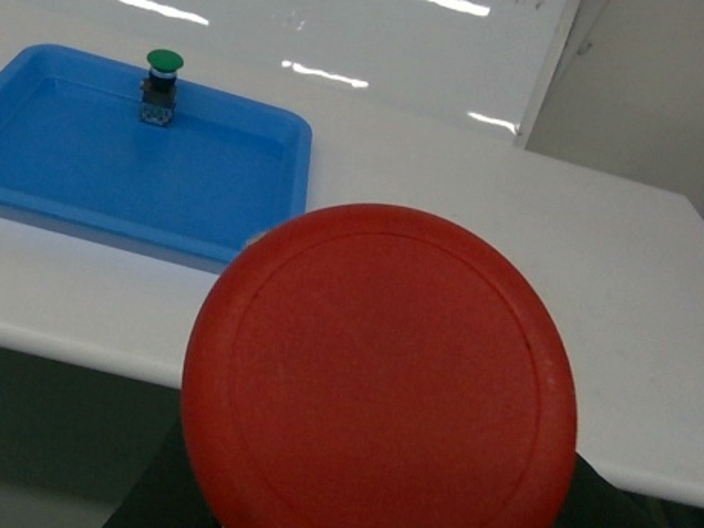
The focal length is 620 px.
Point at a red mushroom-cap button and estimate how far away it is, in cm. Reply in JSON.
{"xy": [380, 384], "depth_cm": 6.5}
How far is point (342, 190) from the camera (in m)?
0.674
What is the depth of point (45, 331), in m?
0.442
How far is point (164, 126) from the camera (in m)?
0.671
